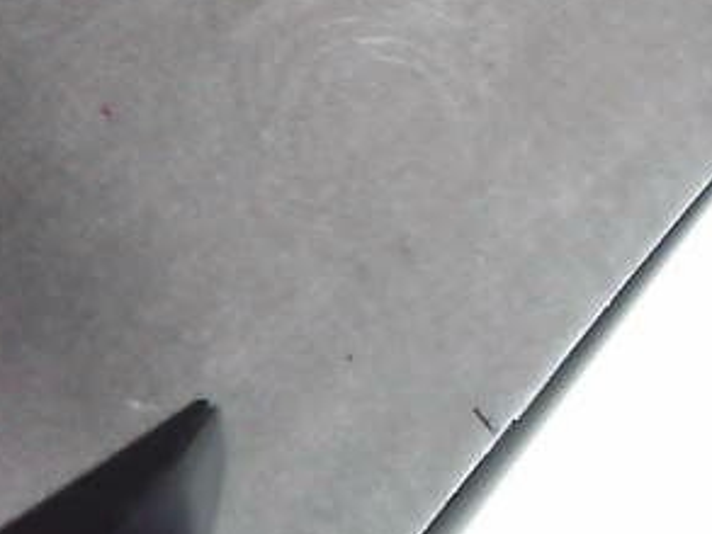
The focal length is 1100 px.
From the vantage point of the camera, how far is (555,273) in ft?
1.154

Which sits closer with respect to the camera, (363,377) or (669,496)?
(363,377)

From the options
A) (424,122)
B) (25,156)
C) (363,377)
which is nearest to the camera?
(25,156)

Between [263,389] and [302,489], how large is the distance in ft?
0.094

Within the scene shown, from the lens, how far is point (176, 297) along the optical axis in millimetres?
307

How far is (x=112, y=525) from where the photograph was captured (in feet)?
0.326

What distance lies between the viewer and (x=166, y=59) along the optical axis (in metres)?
0.321

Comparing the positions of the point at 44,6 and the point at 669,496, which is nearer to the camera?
the point at 44,6

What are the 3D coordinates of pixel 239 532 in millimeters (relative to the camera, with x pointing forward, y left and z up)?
(300, 29, -68)

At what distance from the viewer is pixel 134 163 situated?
0.311 m

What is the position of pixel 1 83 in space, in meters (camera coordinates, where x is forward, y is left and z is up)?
(0.303, 0.092, 0.049)

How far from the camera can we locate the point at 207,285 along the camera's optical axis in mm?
311

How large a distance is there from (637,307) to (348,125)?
4.49 inches

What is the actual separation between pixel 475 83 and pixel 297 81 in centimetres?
6.1

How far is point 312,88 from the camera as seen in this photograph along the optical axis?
1.100 feet

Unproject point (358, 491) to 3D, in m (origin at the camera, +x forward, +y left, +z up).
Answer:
(0.314, -0.001, -0.061)

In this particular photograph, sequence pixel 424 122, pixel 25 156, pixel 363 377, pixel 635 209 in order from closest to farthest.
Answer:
pixel 25 156 < pixel 363 377 < pixel 424 122 < pixel 635 209

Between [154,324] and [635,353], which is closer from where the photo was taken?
[154,324]

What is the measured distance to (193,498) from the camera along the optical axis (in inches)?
4.59

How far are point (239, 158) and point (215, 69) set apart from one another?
0.091 ft

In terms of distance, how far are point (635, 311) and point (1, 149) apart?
198 mm

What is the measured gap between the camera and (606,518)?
0.339 metres

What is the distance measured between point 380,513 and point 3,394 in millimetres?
103
